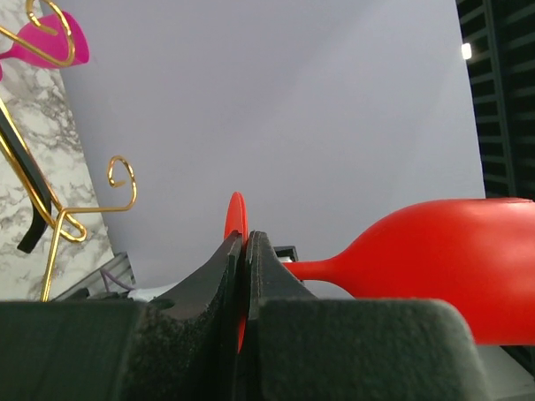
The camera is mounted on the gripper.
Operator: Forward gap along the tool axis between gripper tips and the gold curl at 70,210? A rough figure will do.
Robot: Looking down the gripper's axis, the fingertips are behind the gold curl at 70,210 by 3 inches.
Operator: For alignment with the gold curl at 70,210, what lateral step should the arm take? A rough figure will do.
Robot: In the left-right direction, the gold curl at 70,210 is displaced from the claw by 5 inches left.
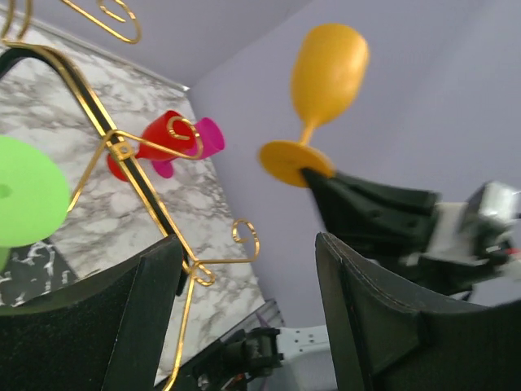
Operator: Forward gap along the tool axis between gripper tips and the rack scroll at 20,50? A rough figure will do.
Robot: Looking down the gripper's axis, the fingertips are behind the rack scroll at 20,50 by 8 inches.
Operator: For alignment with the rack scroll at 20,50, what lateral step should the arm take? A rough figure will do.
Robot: In the left-right direction, the rack scroll at 20,50 is displaced from the claw by 8 inches left.
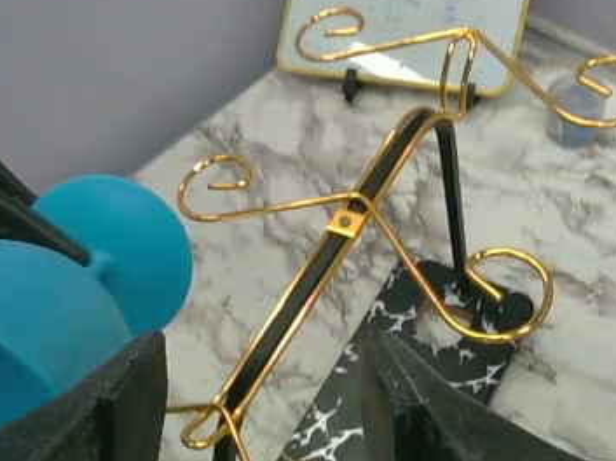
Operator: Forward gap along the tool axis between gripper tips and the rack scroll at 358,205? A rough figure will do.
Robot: Looking down the gripper's axis, the fingertips are behind the rack scroll at 358,205 by 8 inches.
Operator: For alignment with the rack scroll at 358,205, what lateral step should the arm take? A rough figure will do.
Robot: In the left-right direction, the rack scroll at 358,205 is displaced from the claw by 2 inches right.
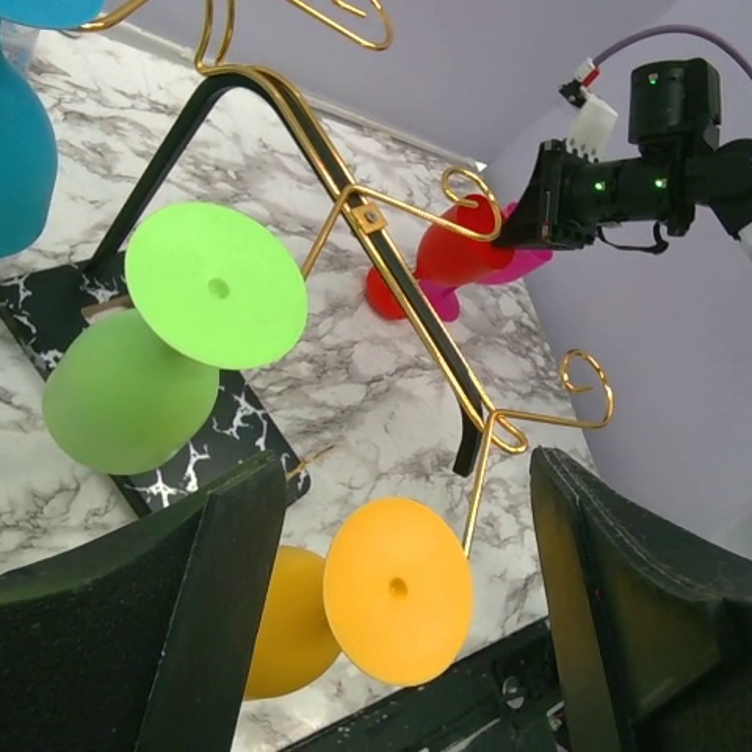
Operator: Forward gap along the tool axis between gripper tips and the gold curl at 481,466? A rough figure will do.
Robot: Looking down the gripper's axis, the fingertips are behind the gold curl at 481,466 by 3 inches.
